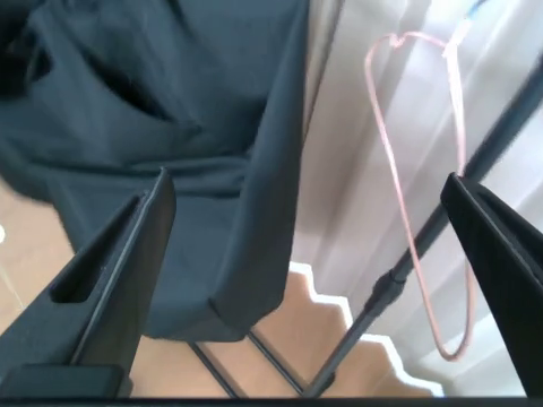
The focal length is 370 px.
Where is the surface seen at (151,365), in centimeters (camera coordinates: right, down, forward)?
(-38.0, 51.5, 114.9)

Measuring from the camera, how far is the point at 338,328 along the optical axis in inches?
52.07

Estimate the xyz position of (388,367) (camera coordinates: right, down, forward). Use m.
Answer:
(0.414, 0.580, 1.249)

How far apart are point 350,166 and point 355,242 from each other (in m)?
0.269

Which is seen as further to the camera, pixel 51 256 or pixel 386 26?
pixel 51 256

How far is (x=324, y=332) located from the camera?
1.306 m

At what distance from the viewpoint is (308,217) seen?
1.274m

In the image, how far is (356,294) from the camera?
1.312 meters

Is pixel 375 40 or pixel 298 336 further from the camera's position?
pixel 298 336

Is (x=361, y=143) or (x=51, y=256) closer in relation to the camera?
(x=361, y=143)

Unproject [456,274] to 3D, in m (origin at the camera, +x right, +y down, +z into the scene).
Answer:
(0.492, 0.188, 0.936)

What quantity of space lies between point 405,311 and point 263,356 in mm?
496

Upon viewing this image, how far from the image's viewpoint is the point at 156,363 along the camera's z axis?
3.791 ft

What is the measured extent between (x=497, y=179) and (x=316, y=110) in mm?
476

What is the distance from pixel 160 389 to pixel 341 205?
795 millimetres

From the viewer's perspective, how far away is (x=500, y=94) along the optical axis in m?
0.648

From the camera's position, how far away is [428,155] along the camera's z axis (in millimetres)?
852

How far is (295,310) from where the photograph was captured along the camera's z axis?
134.9 centimetres

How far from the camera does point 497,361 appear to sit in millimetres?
961

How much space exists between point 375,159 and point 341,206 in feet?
0.759

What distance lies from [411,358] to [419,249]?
100.3 cm
